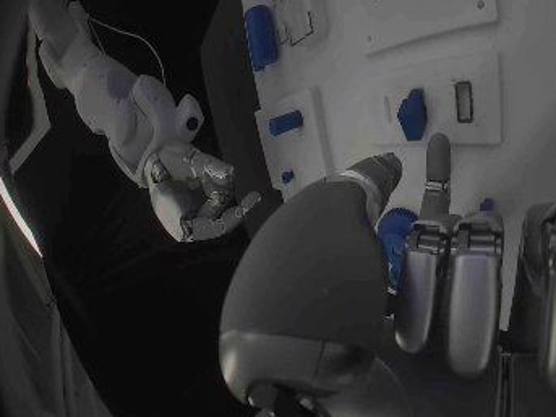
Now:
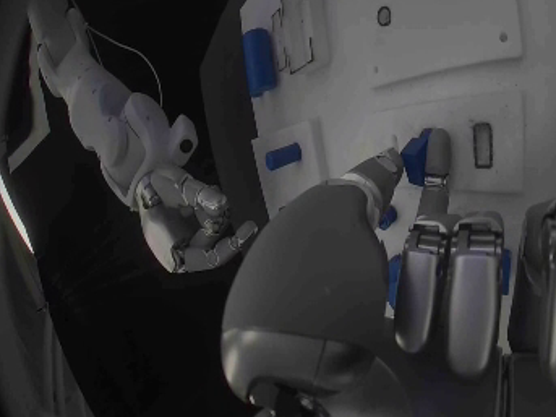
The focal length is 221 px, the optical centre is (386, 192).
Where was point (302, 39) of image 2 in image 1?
[301, 13]
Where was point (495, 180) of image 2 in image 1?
[475, 134]
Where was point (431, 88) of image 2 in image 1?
[418, 53]
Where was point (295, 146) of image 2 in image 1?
[297, 113]
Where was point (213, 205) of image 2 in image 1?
[221, 174]
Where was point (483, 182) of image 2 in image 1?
[465, 135]
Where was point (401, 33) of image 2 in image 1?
[391, 4]
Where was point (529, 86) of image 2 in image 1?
[506, 49]
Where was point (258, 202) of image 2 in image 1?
[261, 170]
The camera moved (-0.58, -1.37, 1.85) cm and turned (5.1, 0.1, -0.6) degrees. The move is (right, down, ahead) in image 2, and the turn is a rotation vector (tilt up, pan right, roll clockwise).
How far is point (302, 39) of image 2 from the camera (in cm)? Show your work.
Same point in image 1: (301, 13)
Lens distortion: too large to triangulate
Depth ≈ 16.4 cm
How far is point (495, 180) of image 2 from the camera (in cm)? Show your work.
Same point in image 1: (475, 134)
Lens distortion: too large to triangulate
Depth ≈ 13.2 cm
